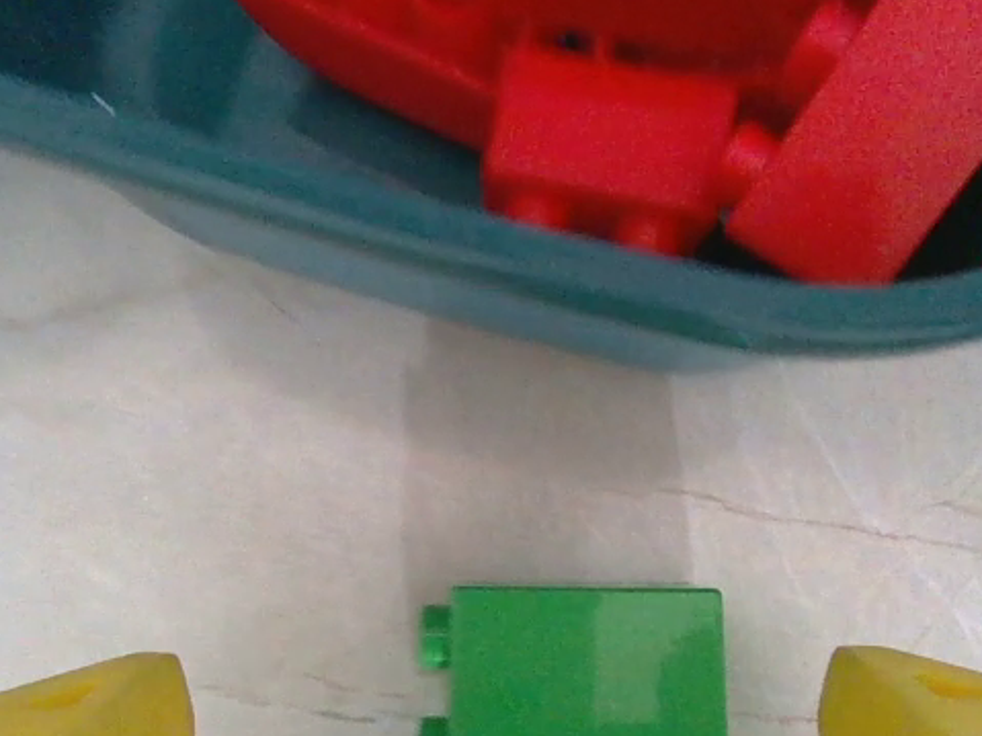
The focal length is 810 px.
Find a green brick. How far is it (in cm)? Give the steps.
Position in the image: (589, 716)
Edges: (452, 706), (724, 706)
Span in the image = 724 - 452 = 272 px
Physical span ≈ 3.7 cm
Depth = focal length · physical span / span in the image = 810 · 3.7 / 272 = 11.0 cm
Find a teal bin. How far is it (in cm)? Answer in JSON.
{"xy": [64, 27], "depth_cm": 13.0}
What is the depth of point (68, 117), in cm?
7.2
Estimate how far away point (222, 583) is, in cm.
12.9
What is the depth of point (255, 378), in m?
0.135
